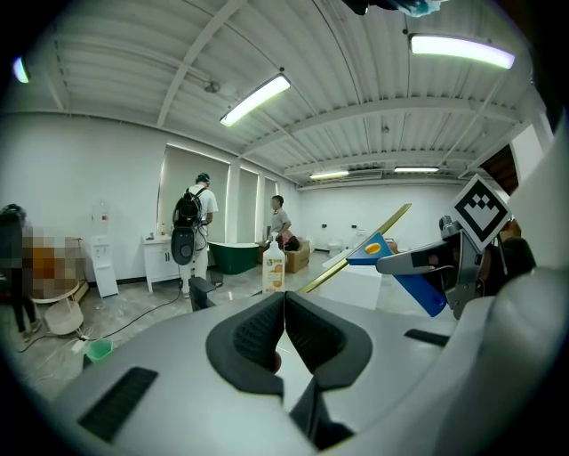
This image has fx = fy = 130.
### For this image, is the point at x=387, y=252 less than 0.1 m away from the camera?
no

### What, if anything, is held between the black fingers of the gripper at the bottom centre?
Nothing that can be seen

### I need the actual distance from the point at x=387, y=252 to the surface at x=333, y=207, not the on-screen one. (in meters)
Around 5.32 m, point to point.

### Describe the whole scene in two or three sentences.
A fisheye view from a gripper looks across a bright white room with a beamed ceiling and long lights. A few people stand in the background near cabinets, boxes and a dark green tub. In the foreground are black gripper fingers, with a second device on the right bearing a black-and-white square marker and a blue and yellow tool.

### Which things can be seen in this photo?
Black gripper fingers, a bottle with an orange and white label, a blue and yellow tool, a black-and-white marker, people, a dark green tub, a white cabinet, cardboard boxes, a green bucket and ceiling lights.

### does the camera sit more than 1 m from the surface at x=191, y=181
yes

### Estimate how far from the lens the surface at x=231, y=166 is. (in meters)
3.25 m, roughly.

